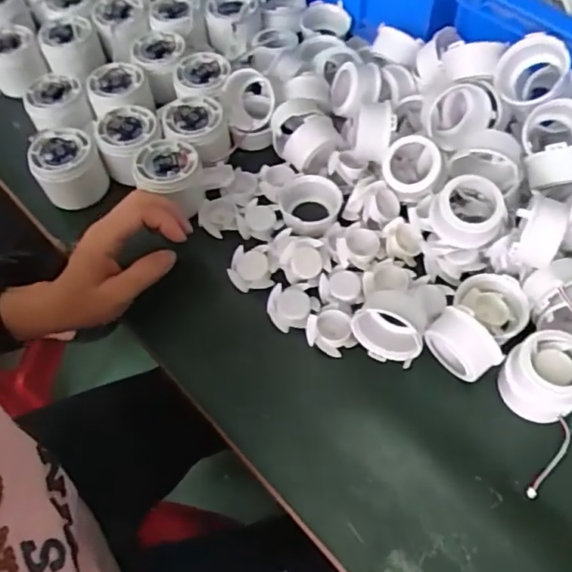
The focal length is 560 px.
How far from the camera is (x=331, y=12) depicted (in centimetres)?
60.1

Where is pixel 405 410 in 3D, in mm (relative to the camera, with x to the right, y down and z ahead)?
(88, 92, 413)

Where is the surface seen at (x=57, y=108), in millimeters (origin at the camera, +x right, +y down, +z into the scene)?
(-211, -164, 516)

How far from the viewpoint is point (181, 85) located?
52.2 cm

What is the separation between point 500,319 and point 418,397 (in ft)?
0.290

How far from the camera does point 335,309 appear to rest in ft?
1.454

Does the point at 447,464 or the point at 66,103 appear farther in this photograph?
the point at 66,103

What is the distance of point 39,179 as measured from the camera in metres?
0.487

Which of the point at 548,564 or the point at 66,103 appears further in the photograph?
the point at 66,103

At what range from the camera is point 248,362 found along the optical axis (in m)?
0.432

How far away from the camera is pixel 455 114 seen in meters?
0.490

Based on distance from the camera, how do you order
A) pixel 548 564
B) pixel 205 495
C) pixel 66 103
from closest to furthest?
pixel 548 564, pixel 66 103, pixel 205 495

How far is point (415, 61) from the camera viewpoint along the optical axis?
51.8 centimetres

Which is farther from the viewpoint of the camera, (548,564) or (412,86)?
(412,86)

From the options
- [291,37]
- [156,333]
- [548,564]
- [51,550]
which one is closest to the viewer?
[51,550]

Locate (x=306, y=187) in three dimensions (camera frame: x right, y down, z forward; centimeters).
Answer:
(1.9, -8.9, 50.0)

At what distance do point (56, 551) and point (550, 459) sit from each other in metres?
0.316

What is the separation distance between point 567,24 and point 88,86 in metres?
0.416

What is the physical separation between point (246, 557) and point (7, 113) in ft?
1.705

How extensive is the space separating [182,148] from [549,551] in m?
0.413

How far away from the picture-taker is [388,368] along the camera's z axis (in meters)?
0.427

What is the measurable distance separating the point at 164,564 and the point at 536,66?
0.564 m

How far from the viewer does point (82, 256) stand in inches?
16.61
